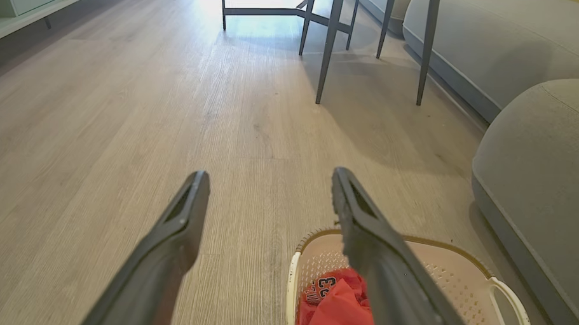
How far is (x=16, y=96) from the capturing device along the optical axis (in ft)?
3.43

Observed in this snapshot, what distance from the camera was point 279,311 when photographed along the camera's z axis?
55.8cm

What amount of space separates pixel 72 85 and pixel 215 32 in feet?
2.61

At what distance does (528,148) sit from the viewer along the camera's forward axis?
0.55m

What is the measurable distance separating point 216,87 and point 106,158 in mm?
491

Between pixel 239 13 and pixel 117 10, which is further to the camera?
pixel 117 10

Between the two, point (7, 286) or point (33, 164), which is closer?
point (7, 286)

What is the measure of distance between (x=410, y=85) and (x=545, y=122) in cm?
79.9

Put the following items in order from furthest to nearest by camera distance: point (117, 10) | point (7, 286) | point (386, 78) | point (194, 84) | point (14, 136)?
point (117, 10)
point (386, 78)
point (194, 84)
point (14, 136)
point (7, 286)

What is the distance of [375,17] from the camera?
2026 mm

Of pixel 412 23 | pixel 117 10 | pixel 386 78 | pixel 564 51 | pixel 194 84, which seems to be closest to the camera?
pixel 564 51

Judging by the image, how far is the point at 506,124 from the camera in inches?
24.08

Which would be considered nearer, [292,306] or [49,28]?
[292,306]

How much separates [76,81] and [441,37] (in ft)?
4.96

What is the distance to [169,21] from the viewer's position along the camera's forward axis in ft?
5.79

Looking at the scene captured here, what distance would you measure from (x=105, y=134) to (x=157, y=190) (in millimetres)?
324

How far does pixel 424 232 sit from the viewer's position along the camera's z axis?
0.71 meters

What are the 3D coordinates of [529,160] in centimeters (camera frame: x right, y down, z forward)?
(42.4, -0.4, 55.1)

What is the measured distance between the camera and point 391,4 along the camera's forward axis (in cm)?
138.0

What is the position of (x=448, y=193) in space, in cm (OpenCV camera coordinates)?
(40.5, 7.8, 80.9)

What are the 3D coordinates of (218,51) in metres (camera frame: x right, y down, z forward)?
(-0.347, -0.540, 1.450)

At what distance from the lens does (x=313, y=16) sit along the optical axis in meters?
1.67

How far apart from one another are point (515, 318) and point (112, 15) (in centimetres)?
227.3
